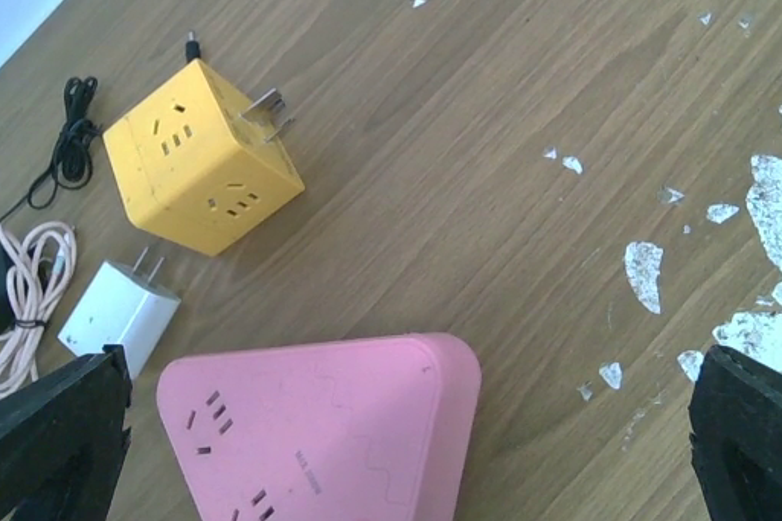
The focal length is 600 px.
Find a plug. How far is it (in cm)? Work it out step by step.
Position in the image: (124, 311)
Endpoints: (89, 287), (161, 332)
Size in the image = √((161 − 89)² + (332 − 287)²) = 85 px
Actual size ≈ 4.2 cm
Distance from the camera = focal length × actual size ÷ size in the image = 600 × 4.2 ÷ 85 = 29.6 cm
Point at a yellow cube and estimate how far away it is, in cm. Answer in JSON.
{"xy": [198, 159], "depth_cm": 24.7}
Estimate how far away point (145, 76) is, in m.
0.374
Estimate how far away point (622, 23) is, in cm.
26.5
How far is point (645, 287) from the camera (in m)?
0.221
